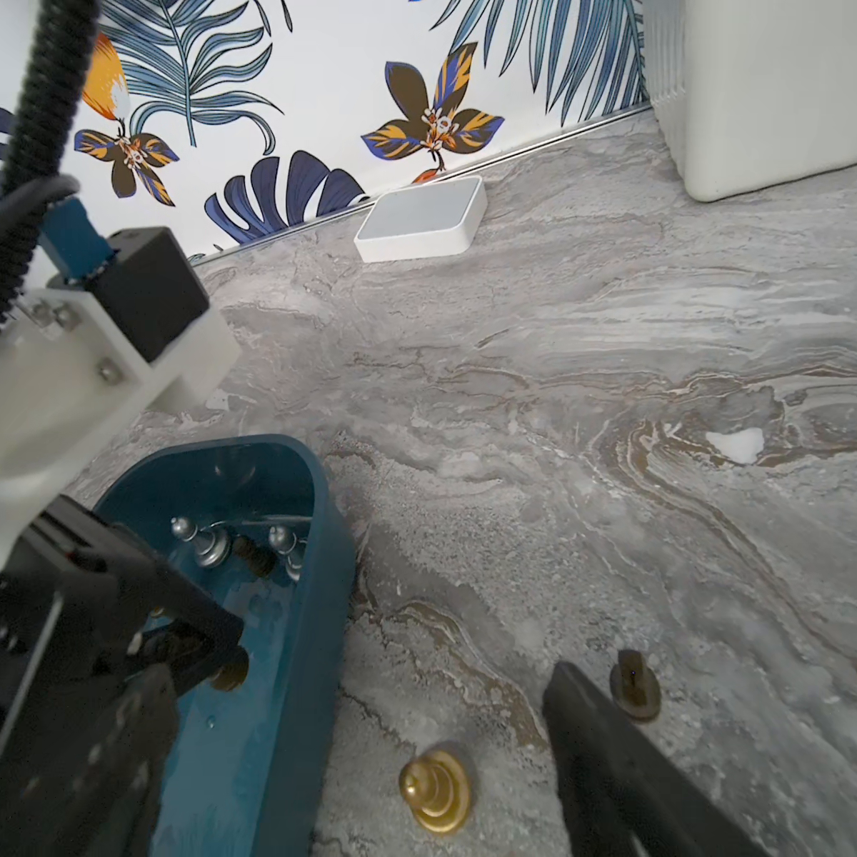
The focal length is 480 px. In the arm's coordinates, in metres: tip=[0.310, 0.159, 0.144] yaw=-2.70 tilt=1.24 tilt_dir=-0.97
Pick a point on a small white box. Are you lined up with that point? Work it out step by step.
Small white box: pixel (425, 218)
Where the gripper would land, going straight down: (505, 792)
Gap right in the image ≈ 0.008 m (as if seen from straight overhead; perspective puts the point's pixel left of the landing spot)
Gap up in the image ≈ 0.367 m
Image right, in the arm's axes = (cos(yaw), sin(yaw)) = (cos(-2.70), sin(-2.70)) = (-0.904, -0.427)
Image up, in the arm's axes = (-sin(yaw), cos(yaw)) = (0.427, -0.904)
Move = gap right * image right + gap up * image up = 0.008 * (-0.904, -0.427) + 0.367 * (0.427, -0.904) = (0.149, -0.335) m
New position = tip + move = (0.310, 0.159) + (0.149, -0.335) = (0.459, -0.176) m
Distance to move = sqrt(0.149^2 + (-0.335)^2) = 0.367 m
Lined up (within 0.02 m)? 0.367 >= 0.02, so no
